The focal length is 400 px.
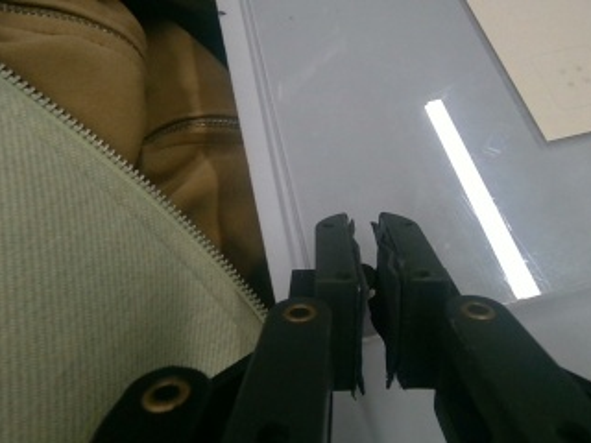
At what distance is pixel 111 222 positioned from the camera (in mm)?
139

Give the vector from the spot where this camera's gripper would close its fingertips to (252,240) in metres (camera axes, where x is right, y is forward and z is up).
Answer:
(-0.036, 0.063, -0.002)

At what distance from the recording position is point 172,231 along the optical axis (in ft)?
0.49

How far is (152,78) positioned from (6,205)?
0.390 ft

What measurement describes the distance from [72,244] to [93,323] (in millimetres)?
25

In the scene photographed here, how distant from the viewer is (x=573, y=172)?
6.42 inches

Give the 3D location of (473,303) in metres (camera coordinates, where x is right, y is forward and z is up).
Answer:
(0.032, 0.069, -0.015)

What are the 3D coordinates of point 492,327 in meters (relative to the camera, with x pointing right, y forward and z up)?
(0.032, 0.063, -0.017)

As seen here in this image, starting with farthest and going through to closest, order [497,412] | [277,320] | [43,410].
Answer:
[43,410] → [277,320] → [497,412]

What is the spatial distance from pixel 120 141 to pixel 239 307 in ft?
0.25

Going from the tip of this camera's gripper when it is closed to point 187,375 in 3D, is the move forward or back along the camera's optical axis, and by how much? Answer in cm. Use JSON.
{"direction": "back", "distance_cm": 4.9}

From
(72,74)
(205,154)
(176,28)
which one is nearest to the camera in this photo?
(72,74)

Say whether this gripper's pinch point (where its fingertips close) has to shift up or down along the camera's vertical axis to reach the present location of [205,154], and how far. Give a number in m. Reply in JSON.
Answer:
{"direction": "up", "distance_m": 0.039}

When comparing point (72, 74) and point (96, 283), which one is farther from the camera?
point (72, 74)

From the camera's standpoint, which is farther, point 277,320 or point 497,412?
point 277,320

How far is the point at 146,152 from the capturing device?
0.20 meters

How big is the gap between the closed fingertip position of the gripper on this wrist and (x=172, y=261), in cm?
7.2

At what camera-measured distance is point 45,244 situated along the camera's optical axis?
0.13 meters

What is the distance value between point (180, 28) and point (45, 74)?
10.7 cm

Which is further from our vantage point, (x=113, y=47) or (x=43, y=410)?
(x=113, y=47)

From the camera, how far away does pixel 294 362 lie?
6.1 centimetres

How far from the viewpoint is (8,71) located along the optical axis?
0.14 m

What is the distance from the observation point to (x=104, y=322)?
5.17 inches

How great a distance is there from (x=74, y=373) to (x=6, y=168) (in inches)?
2.54

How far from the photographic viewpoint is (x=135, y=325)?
138mm

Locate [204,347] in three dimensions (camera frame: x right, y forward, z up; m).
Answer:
(-0.033, 0.150, -0.046)

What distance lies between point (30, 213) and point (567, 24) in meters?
0.25
